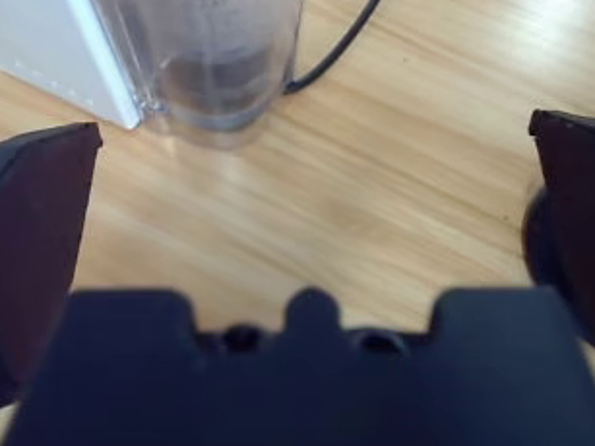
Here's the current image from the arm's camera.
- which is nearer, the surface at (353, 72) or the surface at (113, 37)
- the surface at (113, 37)
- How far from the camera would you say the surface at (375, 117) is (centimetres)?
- 34.9cm
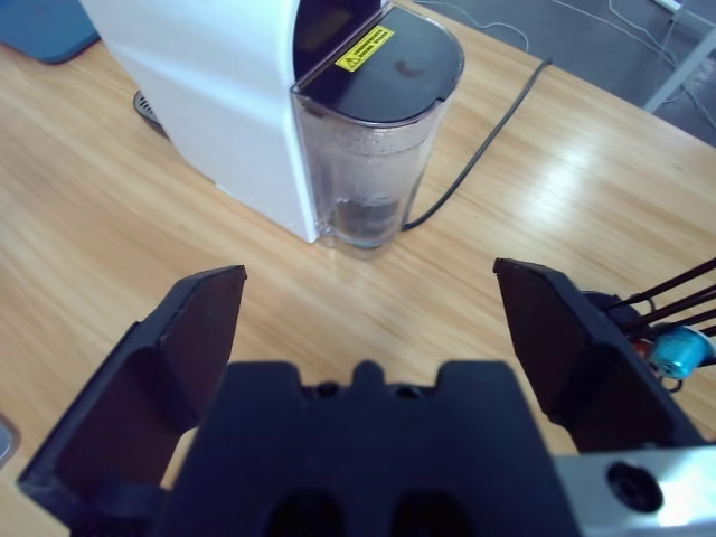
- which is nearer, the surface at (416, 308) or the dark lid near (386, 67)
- the dark lid near (386, 67)
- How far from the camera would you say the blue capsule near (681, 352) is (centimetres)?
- 20.2cm
